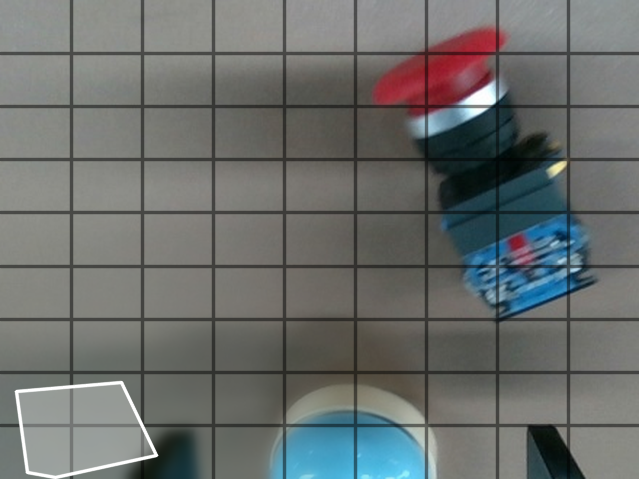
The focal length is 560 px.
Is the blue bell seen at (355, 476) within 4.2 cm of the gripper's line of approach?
Yes.
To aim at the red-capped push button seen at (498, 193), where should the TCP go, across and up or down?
3.8 cm right and 7.1 cm up to line up with the red-capped push button seen at (498, 193).
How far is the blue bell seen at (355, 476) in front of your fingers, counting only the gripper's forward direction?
2.0 cm more.
